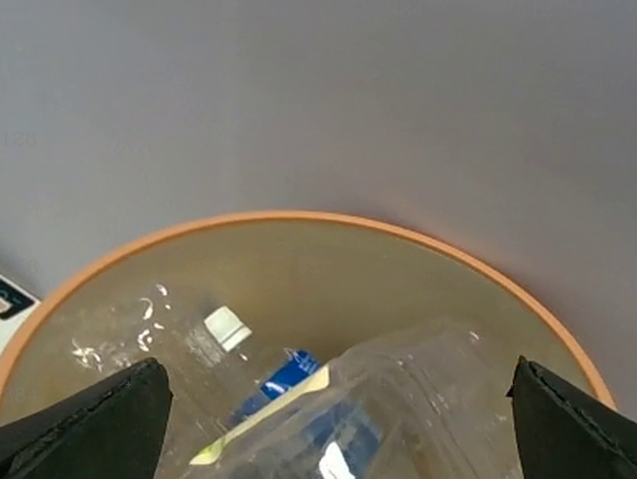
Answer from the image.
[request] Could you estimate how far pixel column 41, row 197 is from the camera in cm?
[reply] 54.5 centimetres
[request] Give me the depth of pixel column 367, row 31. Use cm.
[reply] 30.6 centimetres
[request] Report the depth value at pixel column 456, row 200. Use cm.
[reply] 31.4 centimetres
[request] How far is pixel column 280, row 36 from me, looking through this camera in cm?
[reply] 33.6 centimetres
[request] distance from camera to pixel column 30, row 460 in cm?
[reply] 9.0 centimetres
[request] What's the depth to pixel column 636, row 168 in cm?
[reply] 25.7 centimetres
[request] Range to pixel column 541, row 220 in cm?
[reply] 29.1 centimetres
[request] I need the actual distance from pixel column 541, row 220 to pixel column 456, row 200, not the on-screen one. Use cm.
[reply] 4.3 centimetres
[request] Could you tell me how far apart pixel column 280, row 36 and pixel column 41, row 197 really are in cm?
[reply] 30.2 centimetres
